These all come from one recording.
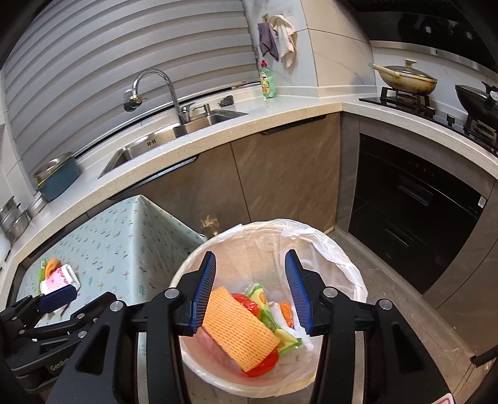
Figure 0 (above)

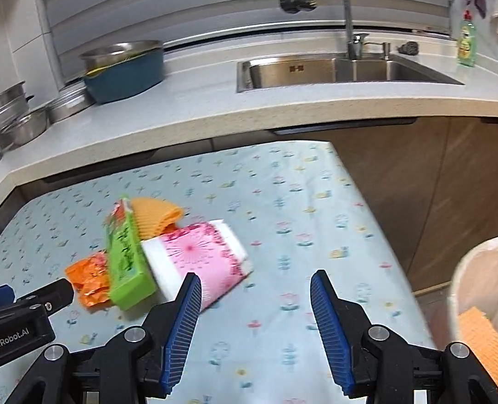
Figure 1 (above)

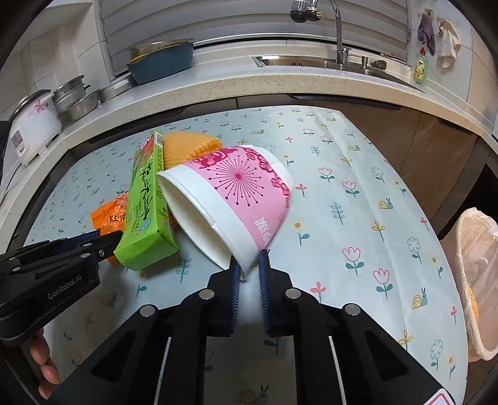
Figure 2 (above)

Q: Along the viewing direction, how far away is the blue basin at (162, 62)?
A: Around 47.2 cm
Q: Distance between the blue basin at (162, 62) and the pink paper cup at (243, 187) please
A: Around 67.4 cm
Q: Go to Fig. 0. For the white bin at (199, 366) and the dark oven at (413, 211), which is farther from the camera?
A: The dark oven
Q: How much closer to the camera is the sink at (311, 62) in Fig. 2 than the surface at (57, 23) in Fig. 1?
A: 15.7 cm
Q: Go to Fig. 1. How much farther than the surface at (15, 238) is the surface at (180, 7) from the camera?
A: Around 42.3 cm
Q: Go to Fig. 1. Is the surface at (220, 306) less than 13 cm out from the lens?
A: No
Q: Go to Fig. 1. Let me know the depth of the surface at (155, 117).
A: Around 52.4 cm
